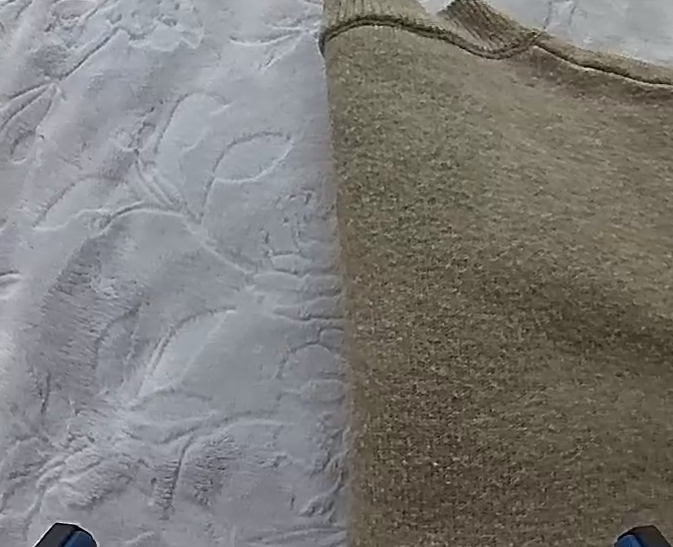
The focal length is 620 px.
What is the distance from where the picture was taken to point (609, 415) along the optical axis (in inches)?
6.29

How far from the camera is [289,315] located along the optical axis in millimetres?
210

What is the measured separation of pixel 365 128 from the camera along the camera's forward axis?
0.189 m

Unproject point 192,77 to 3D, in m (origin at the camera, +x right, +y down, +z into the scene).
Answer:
(-0.057, -0.079, 0.234)

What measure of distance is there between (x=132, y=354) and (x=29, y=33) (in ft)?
0.540

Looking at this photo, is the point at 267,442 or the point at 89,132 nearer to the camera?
the point at 267,442

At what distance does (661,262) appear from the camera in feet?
0.575

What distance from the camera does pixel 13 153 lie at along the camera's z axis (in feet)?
0.773

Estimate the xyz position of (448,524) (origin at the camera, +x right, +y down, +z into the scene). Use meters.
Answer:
(0.030, 0.066, 0.150)

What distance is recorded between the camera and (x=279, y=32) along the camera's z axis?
237 mm

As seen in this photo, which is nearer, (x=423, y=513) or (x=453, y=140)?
(x=423, y=513)

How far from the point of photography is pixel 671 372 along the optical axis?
163mm

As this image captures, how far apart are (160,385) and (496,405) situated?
0.377ft

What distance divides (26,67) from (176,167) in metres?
0.099

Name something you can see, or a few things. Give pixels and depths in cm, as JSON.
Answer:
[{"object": "brown knitted sweater", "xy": [599, 391], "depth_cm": 16.3}, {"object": "pale lilac embossed blanket", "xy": [49, 170], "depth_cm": 23.4}]

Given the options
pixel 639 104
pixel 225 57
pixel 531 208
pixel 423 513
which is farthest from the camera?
pixel 225 57

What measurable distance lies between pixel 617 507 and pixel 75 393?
18.8 cm

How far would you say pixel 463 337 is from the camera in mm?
163
